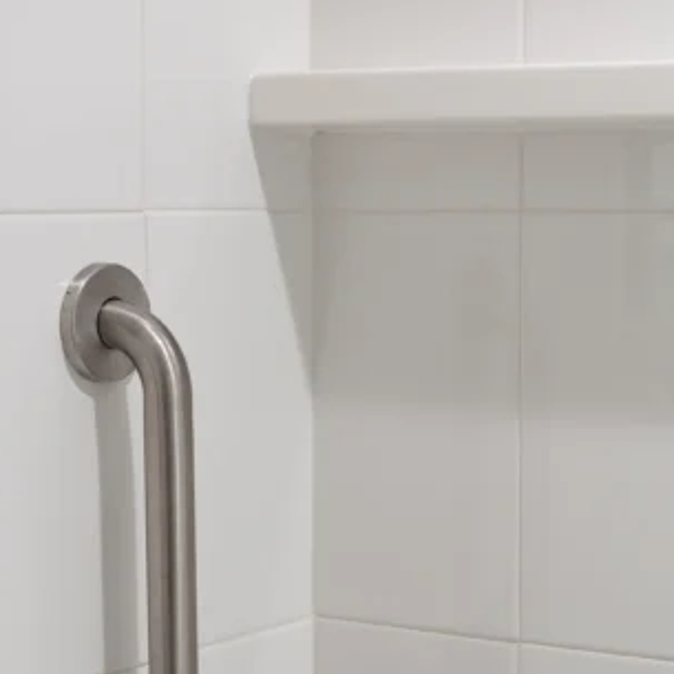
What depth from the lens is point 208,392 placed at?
4.83 ft

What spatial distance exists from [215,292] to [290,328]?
11 cm

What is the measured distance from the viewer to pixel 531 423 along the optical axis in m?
1.49

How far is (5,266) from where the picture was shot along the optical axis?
1282mm

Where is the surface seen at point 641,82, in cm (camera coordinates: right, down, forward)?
(21, -17, 132)

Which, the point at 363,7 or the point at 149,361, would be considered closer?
the point at 149,361

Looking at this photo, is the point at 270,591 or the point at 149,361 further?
the point at 270,591

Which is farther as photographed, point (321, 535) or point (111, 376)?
point (321, 535)

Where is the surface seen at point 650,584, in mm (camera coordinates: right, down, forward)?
(234, 185, 1436)

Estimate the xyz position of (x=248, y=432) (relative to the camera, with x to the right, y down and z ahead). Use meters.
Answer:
(-0.07, 0.07, 1.52)

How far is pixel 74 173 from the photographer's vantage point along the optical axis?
1.34 meters

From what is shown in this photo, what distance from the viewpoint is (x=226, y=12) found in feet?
4.84

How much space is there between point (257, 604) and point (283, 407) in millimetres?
159

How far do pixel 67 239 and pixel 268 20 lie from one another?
293 mm

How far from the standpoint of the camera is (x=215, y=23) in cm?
146

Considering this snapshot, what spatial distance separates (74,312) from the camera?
4.34 ft

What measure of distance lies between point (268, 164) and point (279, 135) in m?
0.03

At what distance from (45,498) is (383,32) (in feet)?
1.57

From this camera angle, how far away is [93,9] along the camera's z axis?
135 cm

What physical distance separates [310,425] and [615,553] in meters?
0.29

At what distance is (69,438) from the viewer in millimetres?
1332
